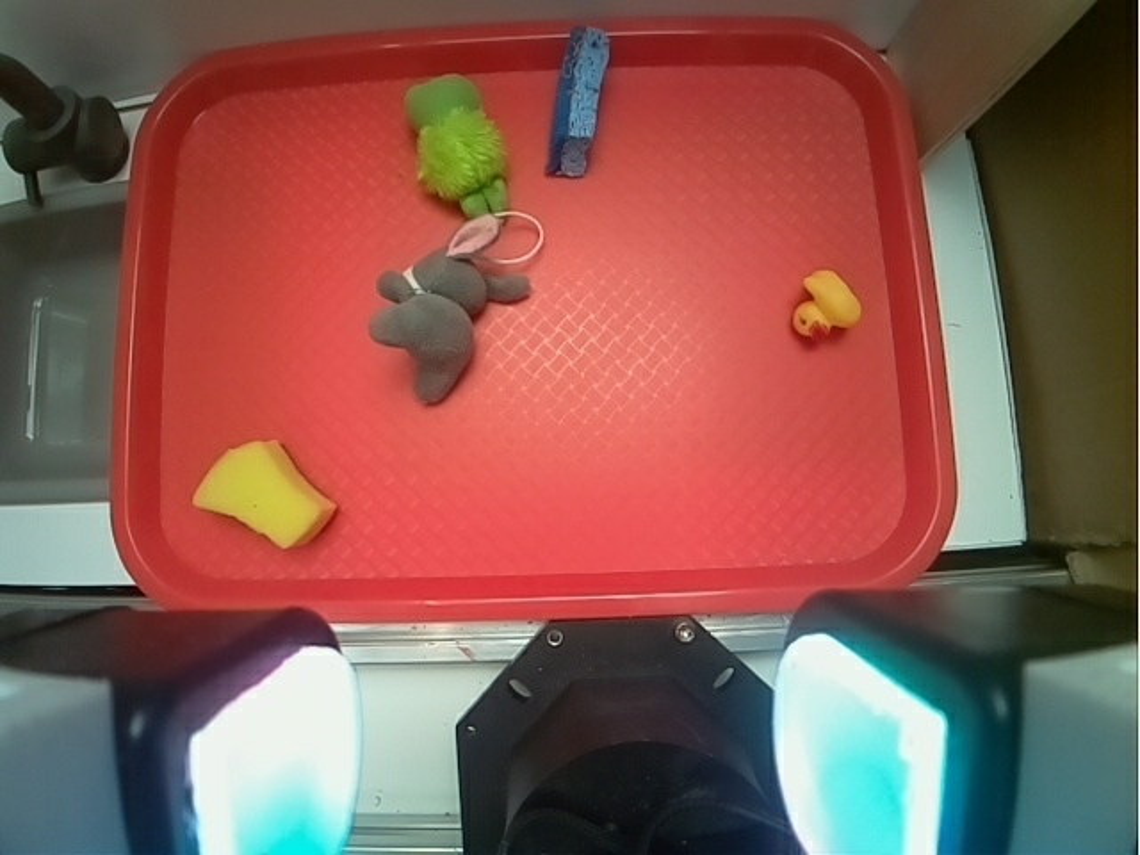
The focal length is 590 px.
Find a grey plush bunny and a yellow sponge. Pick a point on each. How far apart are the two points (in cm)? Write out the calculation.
Grey plush bunny: at (431, 319), depth ≈ 26.5 cm
Yellow sponge: at (264, 494), depth ≈ 27.3 cm
Gap across the image ≈ 11.4 cm
Depth gap = 27.3 − 26.5 = 0.8 cm
Straight-line distance = √(gap across the image² + depth gap²) = √(11.4² + 0.8²) = 11.4 cm
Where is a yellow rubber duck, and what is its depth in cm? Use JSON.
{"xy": [823, 303], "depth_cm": 28.8}
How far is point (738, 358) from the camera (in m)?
0.299
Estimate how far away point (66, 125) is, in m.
0.292
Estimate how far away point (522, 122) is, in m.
0.313
